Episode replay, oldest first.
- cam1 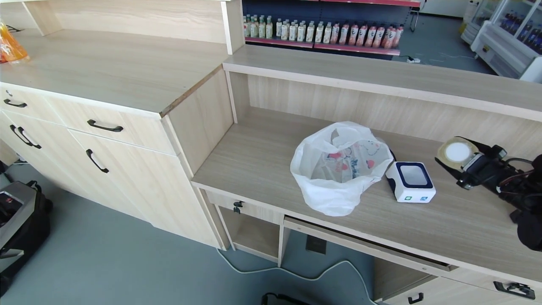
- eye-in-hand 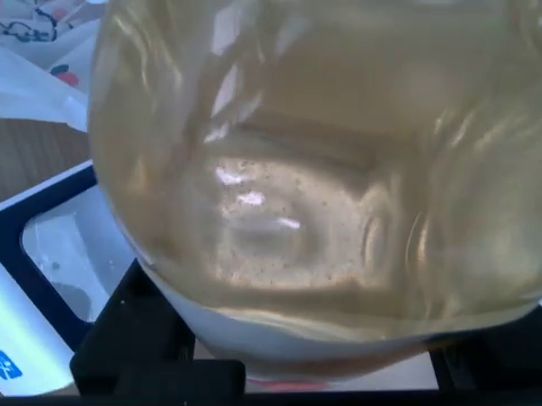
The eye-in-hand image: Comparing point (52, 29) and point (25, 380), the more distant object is point (52, 29).
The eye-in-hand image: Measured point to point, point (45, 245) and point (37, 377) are 6.5 cm apart.
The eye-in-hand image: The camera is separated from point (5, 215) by 17.7 cm.
